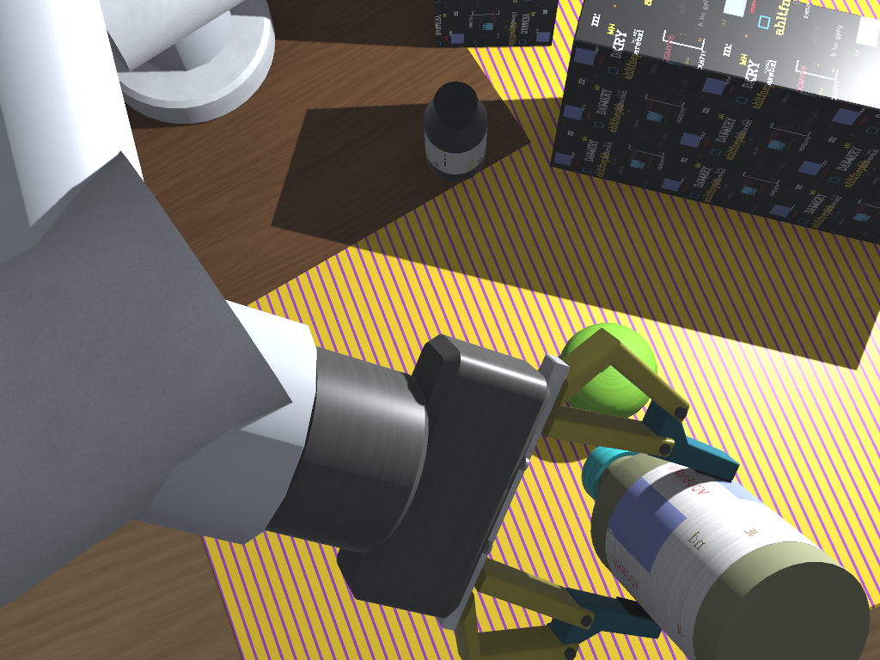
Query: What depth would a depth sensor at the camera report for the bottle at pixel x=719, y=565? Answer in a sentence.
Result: It's roughly 0.450 m from the lens.
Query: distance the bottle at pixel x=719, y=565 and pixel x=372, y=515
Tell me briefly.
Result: ~0.124 m
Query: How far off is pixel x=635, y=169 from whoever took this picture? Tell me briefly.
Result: About 0.926 m.
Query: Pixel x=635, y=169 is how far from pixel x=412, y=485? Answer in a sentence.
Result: It comes to 0.547 m.
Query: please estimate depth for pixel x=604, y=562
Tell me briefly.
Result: Approximately 0.525 m.
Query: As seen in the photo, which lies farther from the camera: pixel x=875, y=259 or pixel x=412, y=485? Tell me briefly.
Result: Probably pixel x=875, y=259.
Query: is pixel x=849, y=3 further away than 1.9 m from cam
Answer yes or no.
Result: No
